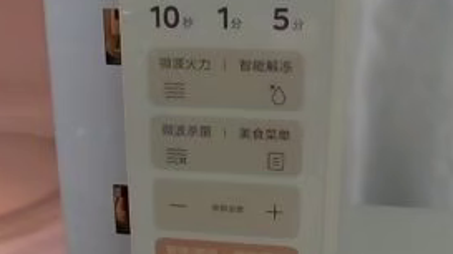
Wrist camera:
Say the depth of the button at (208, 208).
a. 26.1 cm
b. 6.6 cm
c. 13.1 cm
a
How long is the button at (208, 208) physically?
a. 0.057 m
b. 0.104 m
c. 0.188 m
a
